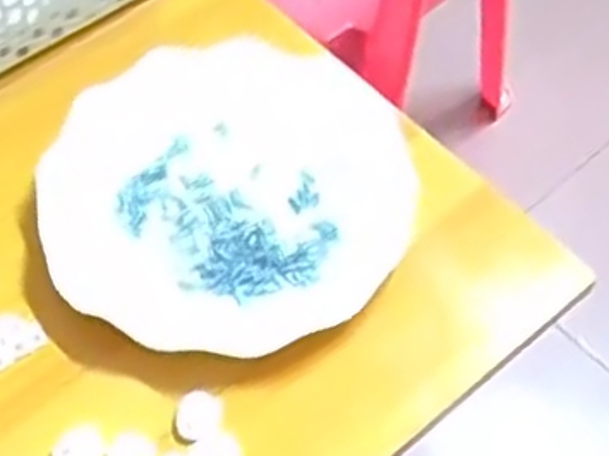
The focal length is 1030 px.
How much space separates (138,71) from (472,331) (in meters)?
0.23

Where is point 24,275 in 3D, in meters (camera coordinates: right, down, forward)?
(-0.140, 0.024, 0.508)

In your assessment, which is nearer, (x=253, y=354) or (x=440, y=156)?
(x=253, y=354)

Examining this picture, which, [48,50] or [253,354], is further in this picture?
[48,50]

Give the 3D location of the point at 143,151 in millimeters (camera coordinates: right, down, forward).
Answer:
(-86, -41, 545)

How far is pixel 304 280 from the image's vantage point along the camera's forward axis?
1.642 feet

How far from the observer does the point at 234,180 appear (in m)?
0.54

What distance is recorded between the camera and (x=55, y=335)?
0.49 metres

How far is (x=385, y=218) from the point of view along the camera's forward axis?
1.687 feet

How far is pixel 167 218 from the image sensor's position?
526mm

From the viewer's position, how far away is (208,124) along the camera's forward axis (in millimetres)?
559

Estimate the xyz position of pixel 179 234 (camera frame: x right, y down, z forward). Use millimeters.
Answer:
(-64, 3, 522)

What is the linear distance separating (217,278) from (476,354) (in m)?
0.16

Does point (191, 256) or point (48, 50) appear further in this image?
point (48, 50)

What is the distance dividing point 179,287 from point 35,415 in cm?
9.2

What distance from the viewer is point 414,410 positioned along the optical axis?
58.6cm

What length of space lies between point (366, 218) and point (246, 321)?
81 mm

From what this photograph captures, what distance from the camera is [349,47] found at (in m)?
0.86

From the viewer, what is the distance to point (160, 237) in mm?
521

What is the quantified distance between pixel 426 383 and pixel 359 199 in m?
0.12

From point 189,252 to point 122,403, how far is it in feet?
0.28
